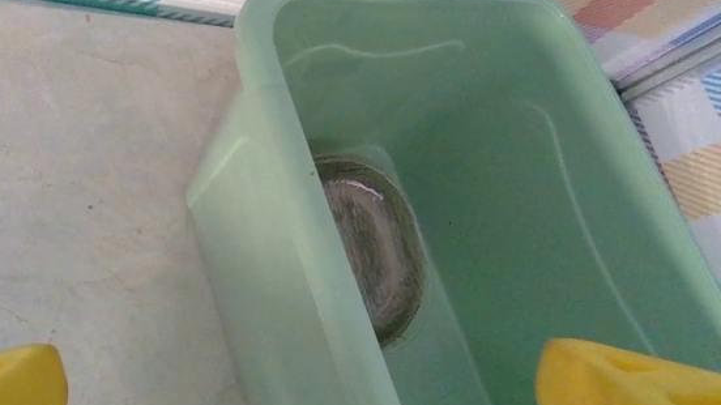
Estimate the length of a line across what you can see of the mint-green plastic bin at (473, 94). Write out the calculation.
Actual span ≈ 30.6 cm
Opposite edges: (197, 231), (687, 231)
Apparent span = 687 − 197 = 490 px
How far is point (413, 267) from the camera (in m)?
0.40
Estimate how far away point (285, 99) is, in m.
0.20
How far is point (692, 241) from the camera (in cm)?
30.1
